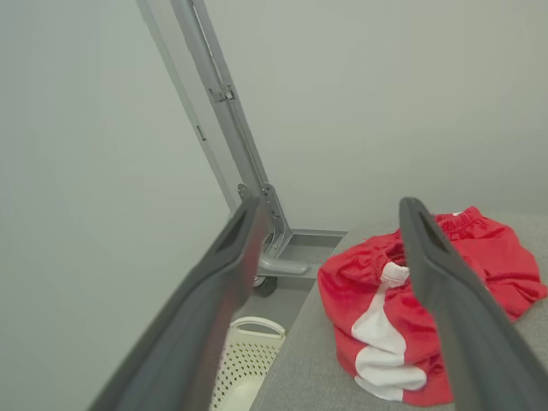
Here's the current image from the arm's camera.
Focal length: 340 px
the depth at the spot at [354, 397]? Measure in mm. about 275 mm
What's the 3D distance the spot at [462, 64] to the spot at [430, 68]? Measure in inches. about 2.0 in
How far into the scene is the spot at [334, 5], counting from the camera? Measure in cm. about 52.8 cm
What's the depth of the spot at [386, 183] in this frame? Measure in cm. about 66.6 cm
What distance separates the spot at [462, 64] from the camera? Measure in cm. about 50.1 cm
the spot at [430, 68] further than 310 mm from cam yes
